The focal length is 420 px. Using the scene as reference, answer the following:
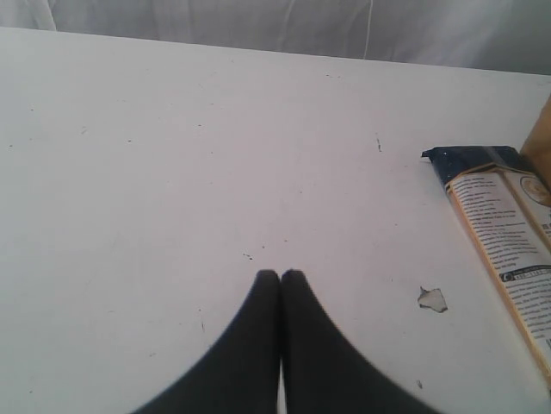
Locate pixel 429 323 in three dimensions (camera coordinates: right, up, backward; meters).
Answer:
(0.107, -0.093, -0.294)

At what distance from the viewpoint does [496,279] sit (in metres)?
0.319

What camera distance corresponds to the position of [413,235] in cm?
36.6

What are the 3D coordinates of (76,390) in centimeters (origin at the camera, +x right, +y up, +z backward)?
(-11.1, -11.4, -24.1)

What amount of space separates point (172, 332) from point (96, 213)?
0.457ft

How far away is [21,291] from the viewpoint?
0.958 feet

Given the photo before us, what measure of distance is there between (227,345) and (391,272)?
0.272 metres

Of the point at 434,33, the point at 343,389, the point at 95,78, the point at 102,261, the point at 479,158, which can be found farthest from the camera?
the point at 434,33

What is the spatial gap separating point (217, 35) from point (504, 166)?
1.768 ft

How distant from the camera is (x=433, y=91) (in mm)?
618

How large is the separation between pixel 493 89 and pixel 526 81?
0.271 ft

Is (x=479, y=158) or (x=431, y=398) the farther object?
(x=479, y=158)

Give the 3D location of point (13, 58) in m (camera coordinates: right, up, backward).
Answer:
(-0.368, 0.183, -0.604)

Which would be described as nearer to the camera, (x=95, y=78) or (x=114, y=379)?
(x=114, y=379)

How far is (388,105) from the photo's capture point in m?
0.569

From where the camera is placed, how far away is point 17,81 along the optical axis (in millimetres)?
547

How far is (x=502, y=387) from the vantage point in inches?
10.23

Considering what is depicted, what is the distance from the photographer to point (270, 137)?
0.480 metres

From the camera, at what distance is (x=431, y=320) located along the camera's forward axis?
29.6 cm

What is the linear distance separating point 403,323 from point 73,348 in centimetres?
21.3

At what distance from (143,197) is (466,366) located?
283 mm

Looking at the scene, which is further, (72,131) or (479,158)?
(72,131)

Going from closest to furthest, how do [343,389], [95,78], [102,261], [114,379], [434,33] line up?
[343,389] → [114,379] → [102,261] → [95,78] → [434,33]
